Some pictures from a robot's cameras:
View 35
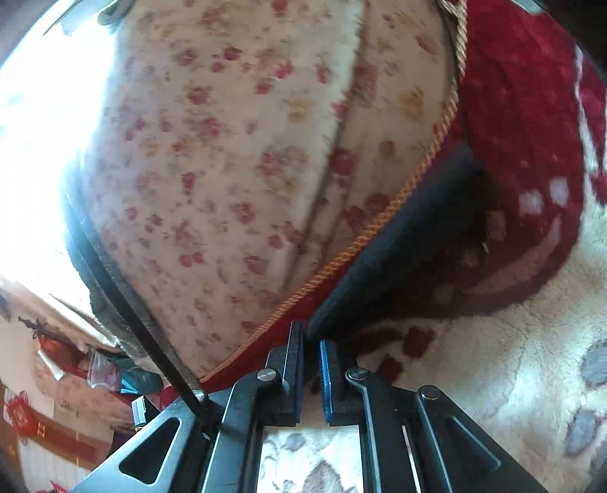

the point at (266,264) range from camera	0.264m.
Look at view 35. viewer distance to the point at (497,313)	0.096m.
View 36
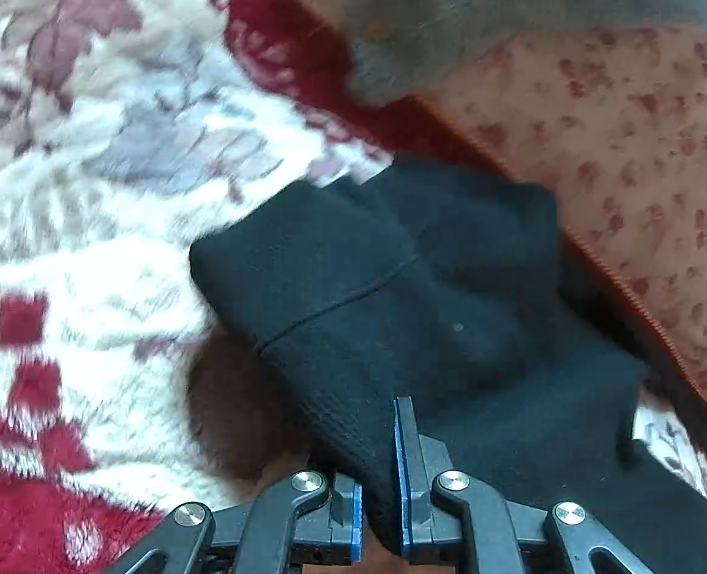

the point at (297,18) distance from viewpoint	0.340m.
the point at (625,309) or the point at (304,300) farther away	The point at (625,309).
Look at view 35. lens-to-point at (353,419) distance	0.065m.
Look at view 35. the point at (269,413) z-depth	0.067m.
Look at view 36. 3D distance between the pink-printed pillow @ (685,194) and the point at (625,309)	0.177m.
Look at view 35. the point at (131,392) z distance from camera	0.812m.
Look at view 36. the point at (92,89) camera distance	0.200m.
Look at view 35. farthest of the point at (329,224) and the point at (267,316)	The point at (267,316).
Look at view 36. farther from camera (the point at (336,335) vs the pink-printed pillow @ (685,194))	The pink-printed pillow @ (685,194).
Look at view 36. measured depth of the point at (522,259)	0.194m.
